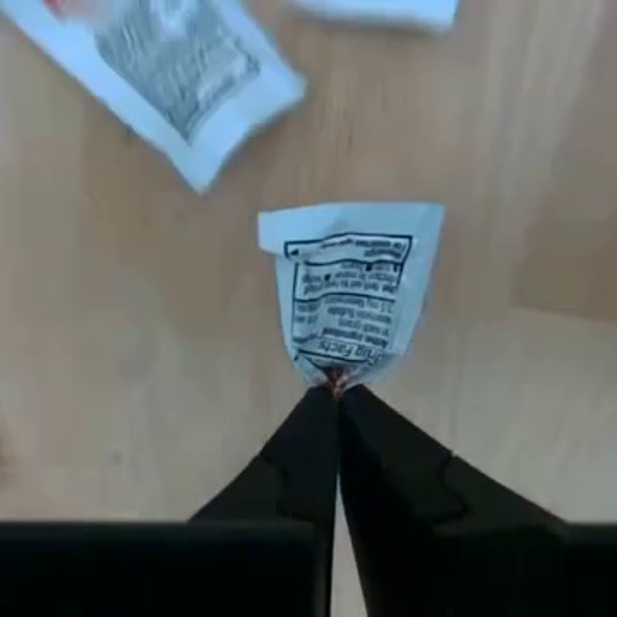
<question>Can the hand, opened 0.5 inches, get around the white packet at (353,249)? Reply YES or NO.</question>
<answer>NO</answer>
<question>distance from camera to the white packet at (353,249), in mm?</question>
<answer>about 99 millimetres</answer>
